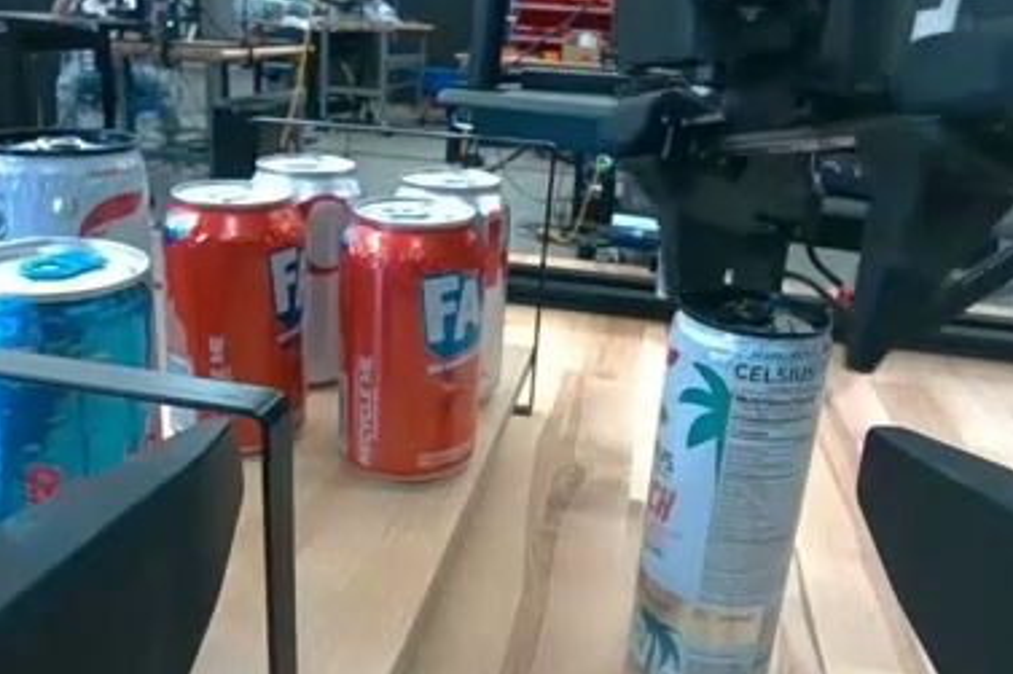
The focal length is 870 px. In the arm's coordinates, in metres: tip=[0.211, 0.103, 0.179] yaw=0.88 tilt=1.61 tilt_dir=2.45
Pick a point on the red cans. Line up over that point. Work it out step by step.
Red cans: pixel (412, 334)
Where the gripper would land: below the image
Offset right in the image ~ -0.035 m
Offset up in the image ~ 0.253 m
Image right, in the arm's axes = (cos(yaw), sin(yaw)) = (cos(0.88), sin(0.88)) = (0.637, 0.771)
Image up, in the arm's axes = (-sin(yaw), cos(yaw)) = (-0.771, 0.637)
Move = offset right * image right + offset up * image up = -0.035 * (0.637, 0.771) + 0.253 * (-0.771, 0.637) = (-0.217, 0.134) m
Target = tip + move = (0.211, 0.103) + (-0.217, 0.134) = (-0.006, 0.237) m
Length of the move = sqrt((-0.217)**2 + 0.134**2) = 0.255 m
Already lined up (within 0.02 m)? 0.255 >= 0.02, so no
